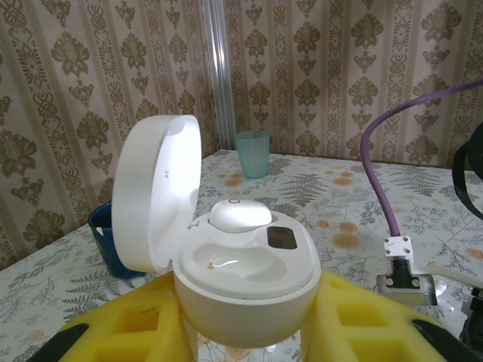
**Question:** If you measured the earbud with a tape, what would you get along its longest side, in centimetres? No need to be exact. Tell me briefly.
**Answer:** Maybe 2 cm.

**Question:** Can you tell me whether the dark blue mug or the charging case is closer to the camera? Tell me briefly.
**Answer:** The charging case is closer to the camera.

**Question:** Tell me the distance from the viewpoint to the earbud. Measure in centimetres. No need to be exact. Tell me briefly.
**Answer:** Looks like 9 cm.

